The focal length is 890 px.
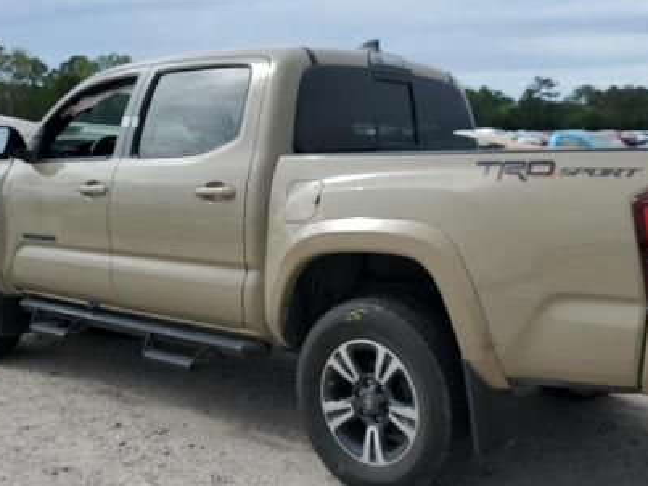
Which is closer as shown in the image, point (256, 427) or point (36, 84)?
point (256, 427)

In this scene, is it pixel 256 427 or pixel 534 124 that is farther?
pixel 534 124

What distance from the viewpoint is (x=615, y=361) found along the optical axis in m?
3.08

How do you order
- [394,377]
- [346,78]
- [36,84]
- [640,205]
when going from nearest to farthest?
[640,205], [394,377], [346,78], [36,84]

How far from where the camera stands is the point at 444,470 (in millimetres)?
3657

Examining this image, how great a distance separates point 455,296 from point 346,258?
736 mm

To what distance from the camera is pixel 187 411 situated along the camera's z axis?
16.5 ft

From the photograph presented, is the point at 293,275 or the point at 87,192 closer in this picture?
the point at 293,275

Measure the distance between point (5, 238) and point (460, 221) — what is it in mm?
3423

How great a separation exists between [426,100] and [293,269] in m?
1.62

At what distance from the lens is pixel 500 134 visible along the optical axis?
173 inches

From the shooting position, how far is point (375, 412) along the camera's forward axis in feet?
12.3

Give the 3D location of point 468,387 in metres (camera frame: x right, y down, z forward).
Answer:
(0.56, 0.56, 3.41)

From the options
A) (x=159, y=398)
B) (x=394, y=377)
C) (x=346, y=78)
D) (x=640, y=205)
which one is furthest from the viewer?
(x=159, y=398)

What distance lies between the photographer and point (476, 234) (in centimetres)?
332

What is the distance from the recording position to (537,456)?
14.3 ft

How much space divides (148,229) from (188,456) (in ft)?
3.86

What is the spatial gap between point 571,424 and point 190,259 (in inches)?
87.6

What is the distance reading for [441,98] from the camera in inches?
203

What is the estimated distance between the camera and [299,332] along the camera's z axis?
4.19 meters

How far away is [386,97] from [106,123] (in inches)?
65.8

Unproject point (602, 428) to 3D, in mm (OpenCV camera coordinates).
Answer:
(1495, 998, 4690)

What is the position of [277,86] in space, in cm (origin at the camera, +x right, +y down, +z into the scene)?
(-22, -74, 419)
